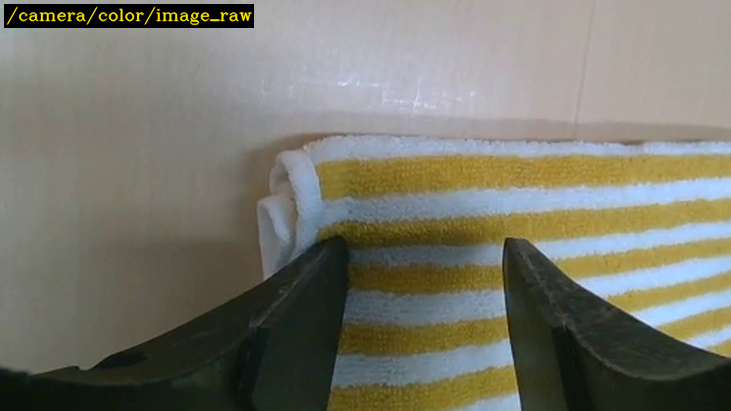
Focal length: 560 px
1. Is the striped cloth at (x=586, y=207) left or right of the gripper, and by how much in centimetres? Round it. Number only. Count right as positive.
6
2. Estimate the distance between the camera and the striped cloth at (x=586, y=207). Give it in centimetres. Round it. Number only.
19
